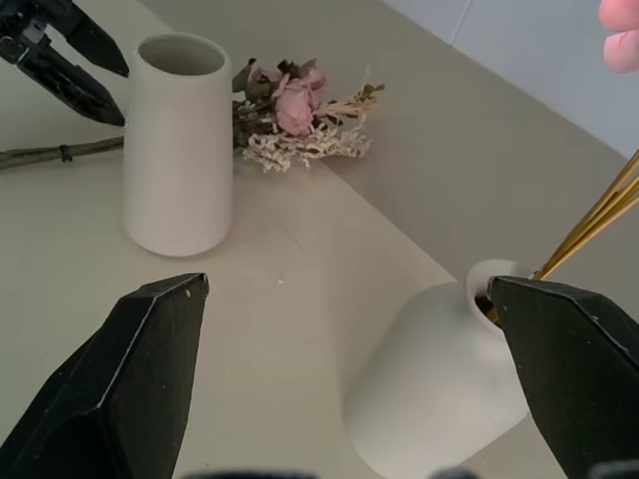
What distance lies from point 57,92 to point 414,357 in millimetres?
303

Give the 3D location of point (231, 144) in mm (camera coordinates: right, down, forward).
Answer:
(-59, -64, 315)

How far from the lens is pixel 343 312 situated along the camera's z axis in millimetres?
357

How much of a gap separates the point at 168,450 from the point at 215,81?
23.1cm

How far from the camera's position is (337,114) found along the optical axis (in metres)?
0.48

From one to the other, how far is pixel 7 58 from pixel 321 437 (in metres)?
0.32

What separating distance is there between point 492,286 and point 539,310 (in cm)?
2.2

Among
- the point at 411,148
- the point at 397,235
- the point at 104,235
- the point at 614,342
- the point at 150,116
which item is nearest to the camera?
the point at 614,342

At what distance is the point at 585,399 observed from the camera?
0.07 m

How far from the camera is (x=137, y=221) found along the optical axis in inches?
12.66

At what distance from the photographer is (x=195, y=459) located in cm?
26.0

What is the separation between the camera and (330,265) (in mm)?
385

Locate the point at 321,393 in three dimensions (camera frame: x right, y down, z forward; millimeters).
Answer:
(1, 101, 308)

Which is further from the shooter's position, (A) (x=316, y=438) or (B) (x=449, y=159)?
(B) (x=449, y=159)

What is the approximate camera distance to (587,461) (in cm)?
7.2

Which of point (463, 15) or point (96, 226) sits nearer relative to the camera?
point (96, 226)

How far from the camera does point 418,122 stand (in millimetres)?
566

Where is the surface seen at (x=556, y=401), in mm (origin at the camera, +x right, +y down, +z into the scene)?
(40, 28, 80)

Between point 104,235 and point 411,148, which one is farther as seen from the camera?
point 411,148

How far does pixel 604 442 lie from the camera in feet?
0.23

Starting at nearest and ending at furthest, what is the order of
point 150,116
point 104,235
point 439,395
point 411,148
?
point 439,395 < point 150,116 < point 104,235 < point 411,148

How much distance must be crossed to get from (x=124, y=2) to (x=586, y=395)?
668 mm

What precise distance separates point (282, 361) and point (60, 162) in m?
0.24
